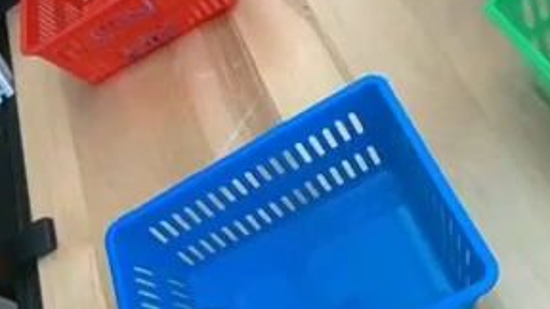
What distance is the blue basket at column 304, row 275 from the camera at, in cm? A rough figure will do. Looks like 31 centimeters.
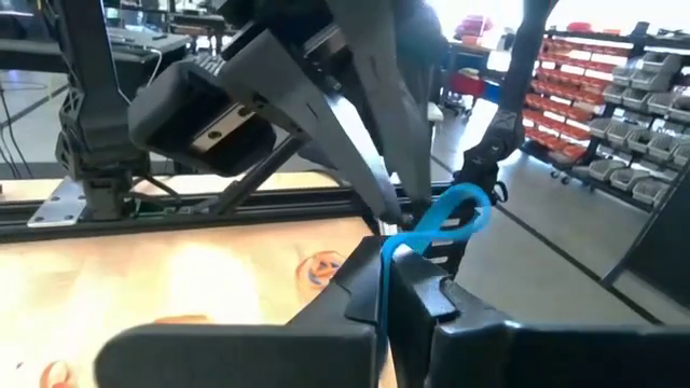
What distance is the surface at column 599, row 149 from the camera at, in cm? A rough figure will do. Looks like 291 centimeters.
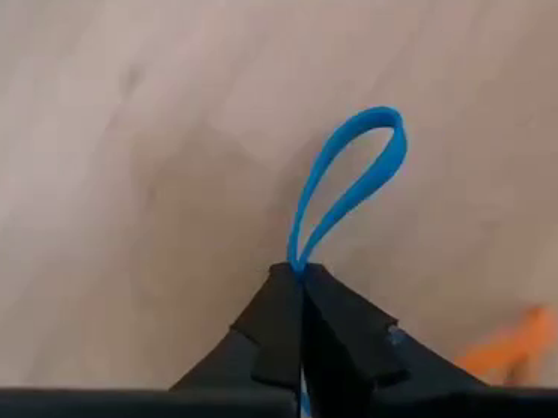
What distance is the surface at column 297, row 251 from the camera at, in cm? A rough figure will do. Looks like 12 centimeters.
